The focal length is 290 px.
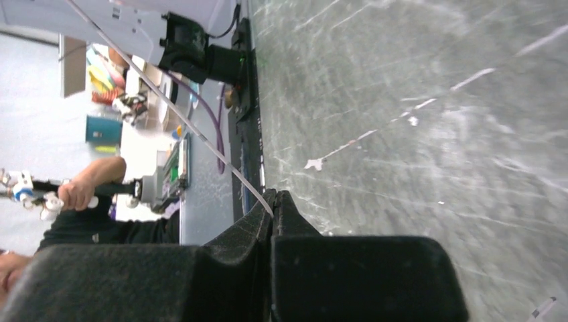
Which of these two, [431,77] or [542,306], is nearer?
[542,306]

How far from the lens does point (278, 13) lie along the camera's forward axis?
0.453 meters

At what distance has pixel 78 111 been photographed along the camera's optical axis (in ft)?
8.681

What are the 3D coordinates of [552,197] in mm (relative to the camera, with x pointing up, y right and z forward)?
(-21, 143, 156)

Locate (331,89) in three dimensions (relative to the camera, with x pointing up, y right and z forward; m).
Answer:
(0.078, 0.047, 0.325)

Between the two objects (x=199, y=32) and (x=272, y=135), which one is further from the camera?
(x=199, y=32)

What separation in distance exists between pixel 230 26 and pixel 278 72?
0.256 meters

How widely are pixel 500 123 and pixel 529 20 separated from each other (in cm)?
6.2

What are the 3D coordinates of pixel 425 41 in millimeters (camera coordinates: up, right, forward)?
(94, 109, 230)

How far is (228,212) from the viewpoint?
0.546m

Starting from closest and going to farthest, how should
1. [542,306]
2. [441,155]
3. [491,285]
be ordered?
[542,306] < [491,285] < [441,155]

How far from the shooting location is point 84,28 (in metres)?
0.392

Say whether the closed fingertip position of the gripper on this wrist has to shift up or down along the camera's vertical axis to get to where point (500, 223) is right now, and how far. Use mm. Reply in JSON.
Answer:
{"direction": "down", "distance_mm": 20}

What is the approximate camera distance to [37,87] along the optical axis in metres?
2.547

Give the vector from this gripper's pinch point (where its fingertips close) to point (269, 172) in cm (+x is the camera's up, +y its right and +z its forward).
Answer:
(0.0, -2.3, 28.1)

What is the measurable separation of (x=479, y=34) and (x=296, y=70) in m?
0.234

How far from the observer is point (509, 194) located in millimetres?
172

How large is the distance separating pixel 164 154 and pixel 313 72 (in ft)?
8.495

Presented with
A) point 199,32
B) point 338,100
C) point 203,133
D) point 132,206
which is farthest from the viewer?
point 132,206

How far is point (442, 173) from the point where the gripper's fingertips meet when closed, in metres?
0.131

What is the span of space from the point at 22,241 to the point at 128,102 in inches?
52.87

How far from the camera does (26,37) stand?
2.617 m

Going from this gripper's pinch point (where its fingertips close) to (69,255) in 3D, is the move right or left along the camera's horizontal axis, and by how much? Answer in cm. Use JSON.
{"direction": "left", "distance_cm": 1.9}

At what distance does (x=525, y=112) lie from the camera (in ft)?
0.555

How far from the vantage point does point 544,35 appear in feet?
0.541

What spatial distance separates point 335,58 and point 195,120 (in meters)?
0.608

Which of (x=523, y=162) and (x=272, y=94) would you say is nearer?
(x=523, y=162)
